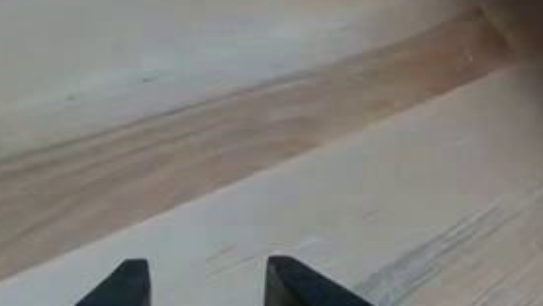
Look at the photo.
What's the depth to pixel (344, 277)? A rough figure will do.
19 cm
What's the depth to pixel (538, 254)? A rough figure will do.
23 cm
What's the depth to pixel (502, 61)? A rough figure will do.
28 cm
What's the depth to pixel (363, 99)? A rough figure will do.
23 cm
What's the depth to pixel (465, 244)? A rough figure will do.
22 cm
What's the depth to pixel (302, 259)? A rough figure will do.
19 cm
